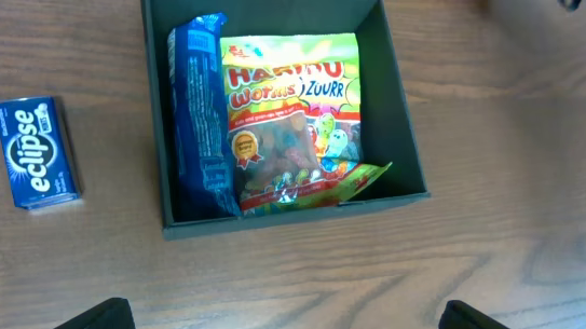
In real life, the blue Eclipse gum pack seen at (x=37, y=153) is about 81 mm long.
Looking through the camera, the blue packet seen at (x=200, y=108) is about 270 mm away.
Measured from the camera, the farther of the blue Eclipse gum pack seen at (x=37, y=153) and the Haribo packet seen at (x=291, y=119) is the Haribo packet.
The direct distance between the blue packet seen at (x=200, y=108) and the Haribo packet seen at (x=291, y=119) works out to 85 mm.
